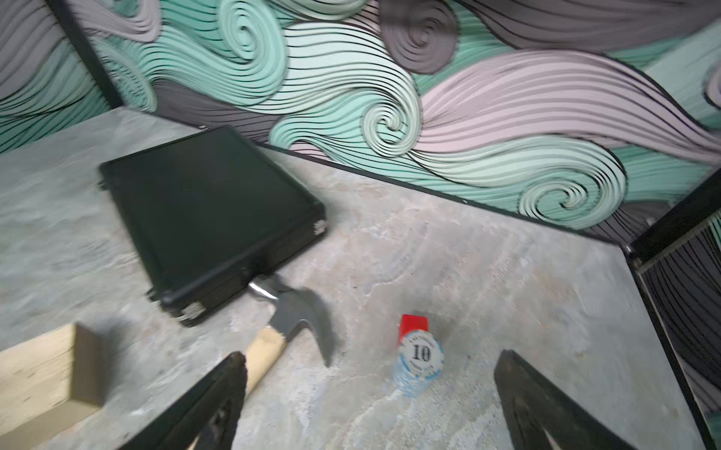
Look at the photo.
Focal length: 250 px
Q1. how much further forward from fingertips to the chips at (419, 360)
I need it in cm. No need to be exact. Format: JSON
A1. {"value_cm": 9}

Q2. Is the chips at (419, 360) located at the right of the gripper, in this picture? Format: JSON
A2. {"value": true}

